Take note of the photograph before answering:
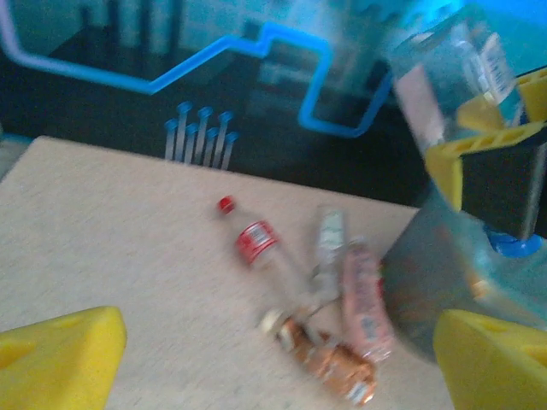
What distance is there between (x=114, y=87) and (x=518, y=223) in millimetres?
584

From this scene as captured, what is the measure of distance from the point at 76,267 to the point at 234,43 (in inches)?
15.79

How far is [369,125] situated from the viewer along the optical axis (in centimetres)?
62.1

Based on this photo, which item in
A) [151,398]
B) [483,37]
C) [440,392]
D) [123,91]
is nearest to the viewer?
[483,37]

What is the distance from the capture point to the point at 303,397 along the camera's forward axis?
426mm

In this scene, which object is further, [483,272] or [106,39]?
[106,39]

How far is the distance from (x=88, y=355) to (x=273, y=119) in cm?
56.1

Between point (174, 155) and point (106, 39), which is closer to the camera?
point (106, 39)

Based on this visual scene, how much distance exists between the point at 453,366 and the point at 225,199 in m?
0.50

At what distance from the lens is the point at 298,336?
1.441ft

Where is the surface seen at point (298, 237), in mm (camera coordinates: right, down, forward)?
(47, 60, 616)

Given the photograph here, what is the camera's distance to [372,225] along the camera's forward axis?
697 mm

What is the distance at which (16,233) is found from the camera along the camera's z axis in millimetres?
469

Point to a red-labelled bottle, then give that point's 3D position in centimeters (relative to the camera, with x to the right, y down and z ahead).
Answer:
(257, 244), at (-2.4, 6.1, 50.5)

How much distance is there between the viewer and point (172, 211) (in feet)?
1.89

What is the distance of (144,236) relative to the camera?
20.65 inches

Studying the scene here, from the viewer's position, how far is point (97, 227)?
512 mm

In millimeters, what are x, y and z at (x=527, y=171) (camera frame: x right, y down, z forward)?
(115, -15, 149)
